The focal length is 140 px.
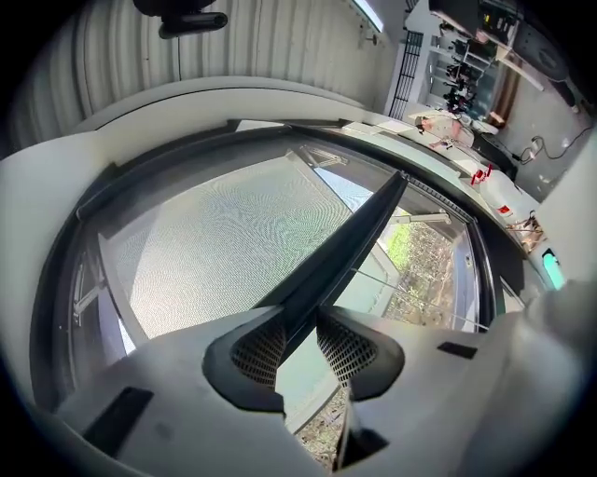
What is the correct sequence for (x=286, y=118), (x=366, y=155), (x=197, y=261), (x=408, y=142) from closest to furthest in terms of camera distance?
(x=197, y=261), (x=366, y=155), (x=286, y=118), (x=408, y=142)

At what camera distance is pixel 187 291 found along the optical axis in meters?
0.283

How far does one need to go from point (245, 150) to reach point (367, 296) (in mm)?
709

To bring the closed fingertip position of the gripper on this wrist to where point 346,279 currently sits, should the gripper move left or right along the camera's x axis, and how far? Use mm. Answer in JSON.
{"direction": "right", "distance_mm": 33}

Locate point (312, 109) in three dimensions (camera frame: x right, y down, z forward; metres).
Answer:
(0.135, -1.544, 1.351)

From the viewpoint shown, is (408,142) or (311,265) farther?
(408,142)

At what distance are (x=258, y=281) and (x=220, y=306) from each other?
0.382 ft

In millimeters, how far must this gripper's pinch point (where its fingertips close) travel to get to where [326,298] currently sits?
13

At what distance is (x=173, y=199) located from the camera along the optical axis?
0.350 meters

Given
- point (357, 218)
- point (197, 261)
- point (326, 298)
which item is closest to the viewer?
point (326, 298)

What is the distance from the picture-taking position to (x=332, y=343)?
79 millimetres

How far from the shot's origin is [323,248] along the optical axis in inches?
5.13

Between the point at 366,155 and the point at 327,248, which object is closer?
the point at 327,248

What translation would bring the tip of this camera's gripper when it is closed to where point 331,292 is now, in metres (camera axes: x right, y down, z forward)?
(0.018, -0.006, 0.006)

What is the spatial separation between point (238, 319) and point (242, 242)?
0.346 metres

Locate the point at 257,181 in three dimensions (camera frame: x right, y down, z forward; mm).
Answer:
(-165, -212, 499)

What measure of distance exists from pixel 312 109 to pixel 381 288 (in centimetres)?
194.0

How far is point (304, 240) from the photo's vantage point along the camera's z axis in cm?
46.8

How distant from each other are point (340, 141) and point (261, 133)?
301mm

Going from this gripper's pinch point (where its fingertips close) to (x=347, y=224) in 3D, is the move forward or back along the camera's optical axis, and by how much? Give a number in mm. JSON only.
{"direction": "forward", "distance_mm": 33}

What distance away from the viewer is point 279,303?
106 mm

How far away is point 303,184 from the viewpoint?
0.578 m

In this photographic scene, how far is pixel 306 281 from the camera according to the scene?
117 millimetres

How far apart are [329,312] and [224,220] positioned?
1.345 ft

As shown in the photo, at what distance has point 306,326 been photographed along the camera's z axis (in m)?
0.103

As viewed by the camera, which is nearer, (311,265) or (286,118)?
(311,265)

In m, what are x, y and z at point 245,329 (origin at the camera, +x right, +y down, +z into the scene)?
(-0.029, 0.047, 0.062)
